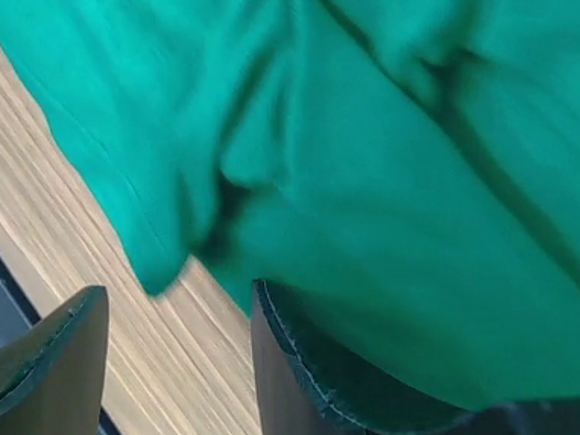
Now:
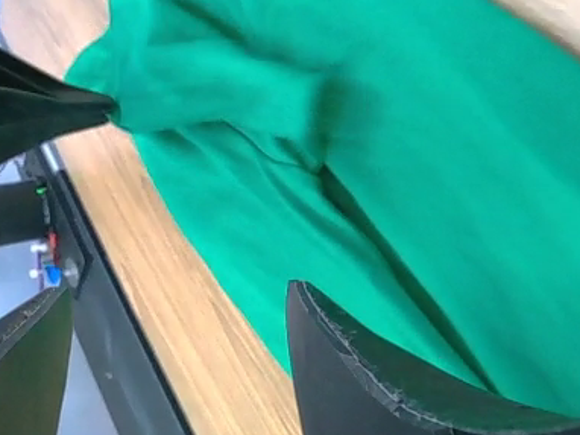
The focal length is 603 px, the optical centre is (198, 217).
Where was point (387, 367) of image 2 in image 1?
on the gripper
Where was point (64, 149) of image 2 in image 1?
out of view
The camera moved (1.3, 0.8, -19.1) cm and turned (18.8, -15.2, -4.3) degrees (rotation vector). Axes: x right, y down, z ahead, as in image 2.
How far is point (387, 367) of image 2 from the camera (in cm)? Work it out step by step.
Same point in image 1: it moves with the camera, so can't triangulate
Estimated depth ≈ 9.0 cm
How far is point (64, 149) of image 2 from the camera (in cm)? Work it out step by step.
Same point in image 1: out of view, so can't triangulate
Estimated depth ≈ 56.9 cm
